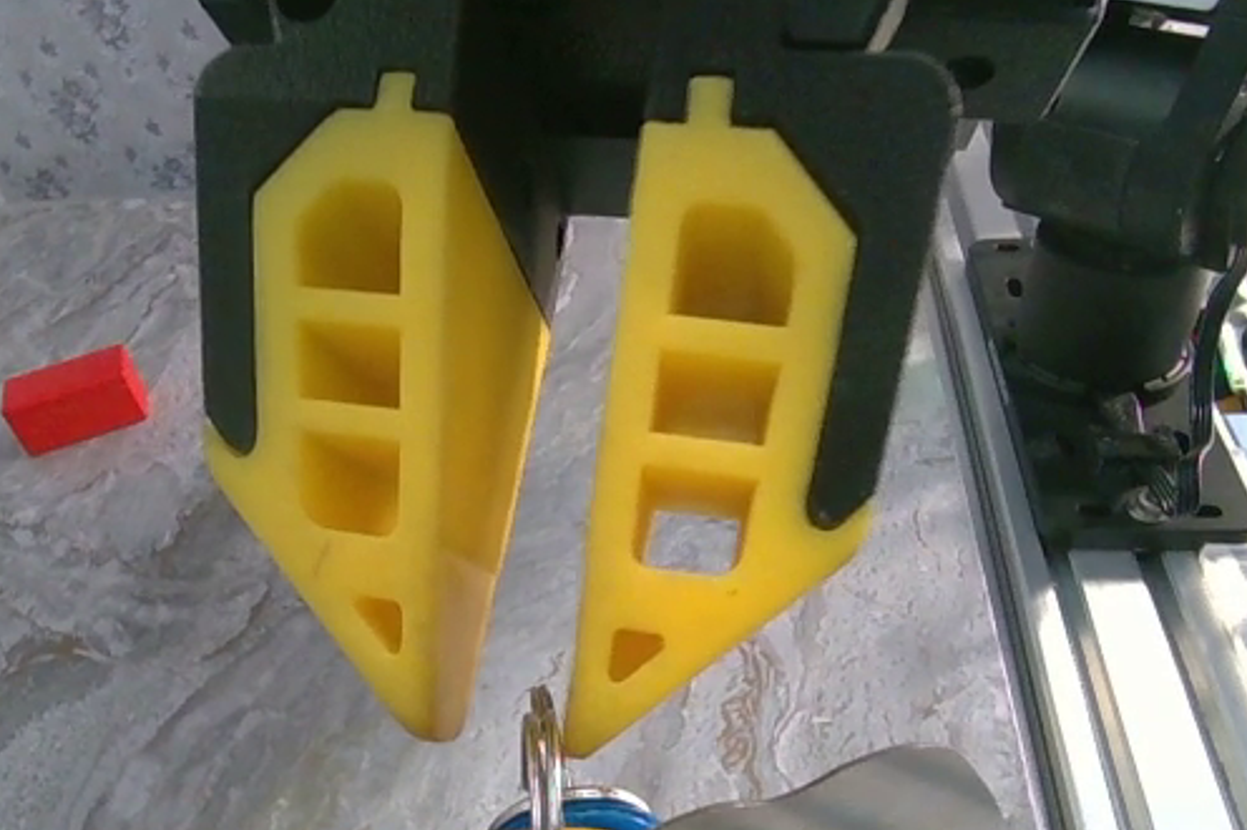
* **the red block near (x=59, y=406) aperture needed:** 3.7 cm.
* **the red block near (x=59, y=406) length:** 6.4 cm.
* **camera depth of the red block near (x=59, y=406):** 47.2 cm.
